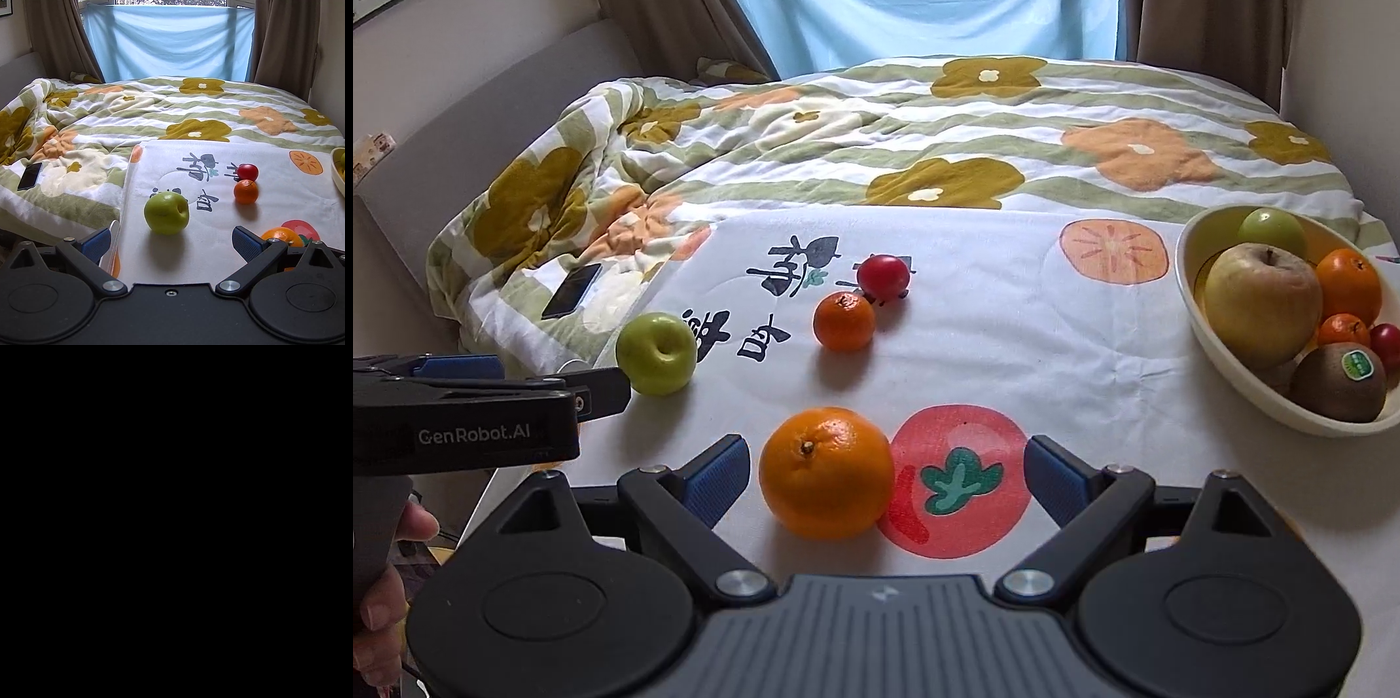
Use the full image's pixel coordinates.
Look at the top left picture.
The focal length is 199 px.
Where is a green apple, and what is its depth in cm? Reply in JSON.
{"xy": [166, 213], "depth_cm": 21.3}
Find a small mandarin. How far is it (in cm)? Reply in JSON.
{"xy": [246, 191], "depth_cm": 26.0}
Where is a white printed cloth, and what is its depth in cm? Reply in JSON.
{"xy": [281, 191], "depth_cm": 28.9}
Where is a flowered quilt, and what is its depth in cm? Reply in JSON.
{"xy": [174, 111], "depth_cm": 87.1}
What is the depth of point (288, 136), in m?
0.730
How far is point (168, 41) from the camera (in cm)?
120.1
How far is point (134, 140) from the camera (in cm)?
70.8
